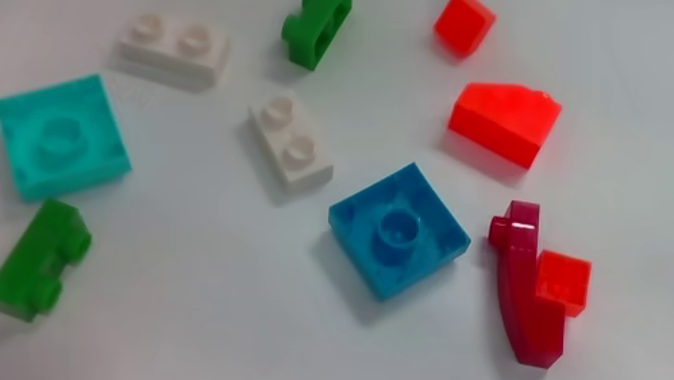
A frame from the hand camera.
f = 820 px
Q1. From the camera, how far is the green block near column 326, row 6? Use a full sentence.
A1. The green block near column 326, row 6 sits 27.7 centimeters from the camera.

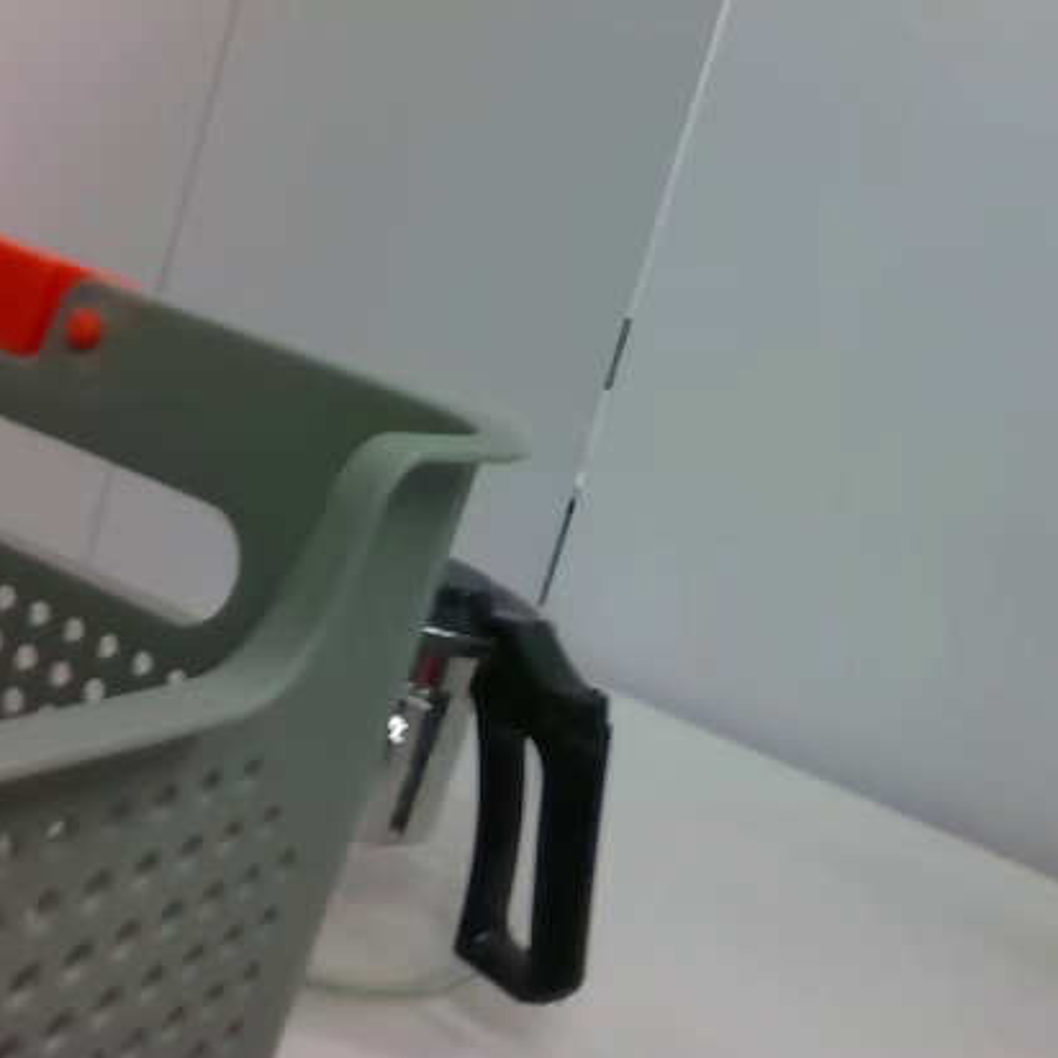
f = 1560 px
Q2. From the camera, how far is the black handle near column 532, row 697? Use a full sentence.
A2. The black handle near column 532, row 697 sits 45.7 centimeters from the camera.

